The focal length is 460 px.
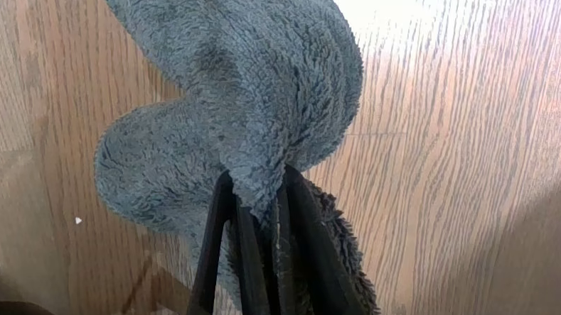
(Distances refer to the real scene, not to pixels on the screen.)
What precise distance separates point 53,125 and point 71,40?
0.09 meters

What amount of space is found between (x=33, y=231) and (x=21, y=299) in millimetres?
101

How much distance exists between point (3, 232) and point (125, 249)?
140 millimetres

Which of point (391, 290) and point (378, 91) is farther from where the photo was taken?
point (391, 290)

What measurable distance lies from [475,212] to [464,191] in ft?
0.10

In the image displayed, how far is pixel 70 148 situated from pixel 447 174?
0.40m

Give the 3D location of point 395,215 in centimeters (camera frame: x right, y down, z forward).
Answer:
(12.6, 6.6, 52.5)

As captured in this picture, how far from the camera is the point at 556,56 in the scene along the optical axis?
480mm

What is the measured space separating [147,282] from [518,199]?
16.76 inches

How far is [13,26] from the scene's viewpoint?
40.8 cm

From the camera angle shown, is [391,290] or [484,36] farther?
[391,290]

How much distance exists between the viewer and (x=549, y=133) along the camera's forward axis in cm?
50.6

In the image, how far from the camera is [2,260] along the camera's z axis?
0.49m

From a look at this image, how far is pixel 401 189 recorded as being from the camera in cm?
51.4

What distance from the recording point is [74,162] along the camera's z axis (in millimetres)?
460

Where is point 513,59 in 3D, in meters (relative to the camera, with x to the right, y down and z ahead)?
(0.219, -0.092, 0.475)

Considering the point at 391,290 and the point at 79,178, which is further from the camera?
the point at 391,290

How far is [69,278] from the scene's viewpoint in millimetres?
505

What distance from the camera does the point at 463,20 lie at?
45.8 centimetres

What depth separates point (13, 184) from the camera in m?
0.46

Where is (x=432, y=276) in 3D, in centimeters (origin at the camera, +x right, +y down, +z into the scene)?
(17.8, 14.3, 55.8)
